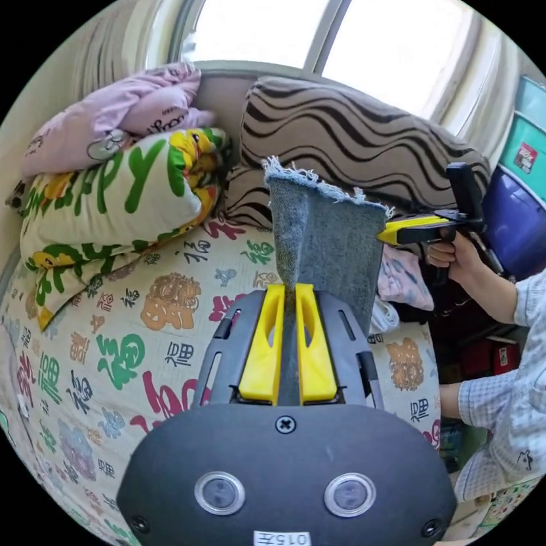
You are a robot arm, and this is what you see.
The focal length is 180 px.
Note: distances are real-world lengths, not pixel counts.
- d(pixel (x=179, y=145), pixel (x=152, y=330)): 48cm.
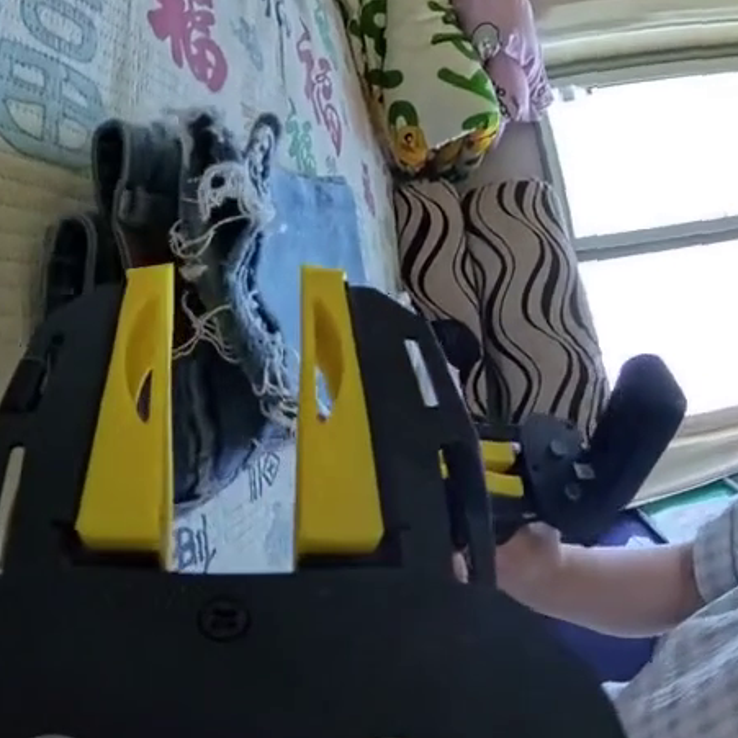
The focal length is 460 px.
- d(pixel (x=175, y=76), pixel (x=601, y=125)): 197cm.
